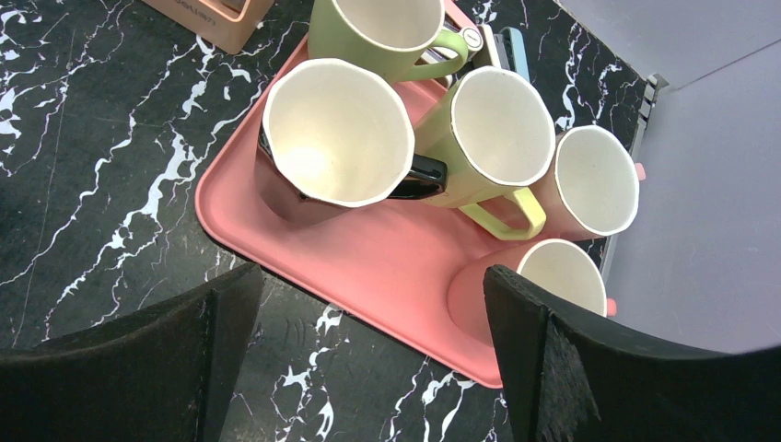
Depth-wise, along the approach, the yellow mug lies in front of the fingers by 16 centimeters.
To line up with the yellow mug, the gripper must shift right.
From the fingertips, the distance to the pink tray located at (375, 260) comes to 18 centimeters.
